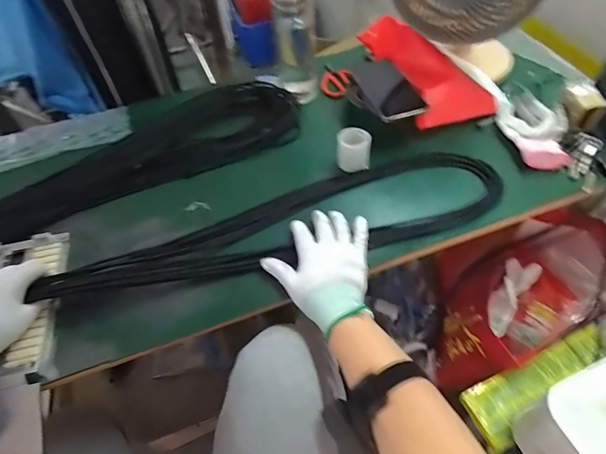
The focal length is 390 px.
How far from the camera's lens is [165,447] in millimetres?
1041

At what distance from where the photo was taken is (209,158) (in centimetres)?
65.0

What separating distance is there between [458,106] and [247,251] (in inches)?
16.43

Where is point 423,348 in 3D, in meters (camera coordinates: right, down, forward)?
(0.238, 0.239, 0.774)

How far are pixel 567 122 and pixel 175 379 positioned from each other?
2.945ft

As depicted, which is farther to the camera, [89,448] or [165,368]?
[165,368]

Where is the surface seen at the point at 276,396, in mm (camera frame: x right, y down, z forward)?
(-28, 179, 416)

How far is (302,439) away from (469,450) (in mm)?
162

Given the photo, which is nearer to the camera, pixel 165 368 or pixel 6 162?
pixel 6 162

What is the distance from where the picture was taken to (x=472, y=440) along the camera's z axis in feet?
1.008

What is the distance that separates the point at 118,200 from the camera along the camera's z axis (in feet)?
2.042

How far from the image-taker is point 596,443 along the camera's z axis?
0.418 meters

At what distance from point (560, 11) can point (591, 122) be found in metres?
0.407

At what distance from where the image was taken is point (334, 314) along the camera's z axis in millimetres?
428

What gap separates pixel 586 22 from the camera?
0.837 metres

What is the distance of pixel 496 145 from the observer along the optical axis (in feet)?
2.035

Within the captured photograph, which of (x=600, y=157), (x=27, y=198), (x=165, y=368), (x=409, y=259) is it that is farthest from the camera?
(x=165, y=368)

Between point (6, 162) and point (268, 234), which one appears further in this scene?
point (6, 162)

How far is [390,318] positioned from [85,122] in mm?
696

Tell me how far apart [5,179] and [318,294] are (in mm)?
599

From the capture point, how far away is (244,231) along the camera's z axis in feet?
1.810

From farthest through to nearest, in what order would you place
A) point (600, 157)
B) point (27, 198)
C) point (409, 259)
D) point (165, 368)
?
point (165, 368) > point (27, 198) > point (600, 157) > point (409, 259)

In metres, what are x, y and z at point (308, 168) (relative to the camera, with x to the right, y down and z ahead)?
(0.009, -0.109, 0.733)
